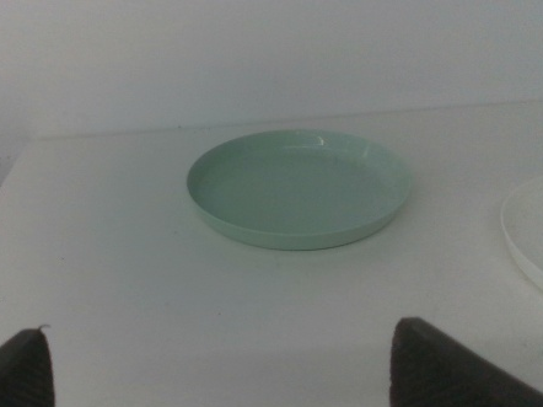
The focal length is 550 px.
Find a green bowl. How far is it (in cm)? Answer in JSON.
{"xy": [300, 186], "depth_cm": 48.3}
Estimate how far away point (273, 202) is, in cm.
46.5
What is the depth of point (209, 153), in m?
0.512
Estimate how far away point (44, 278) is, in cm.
40.2
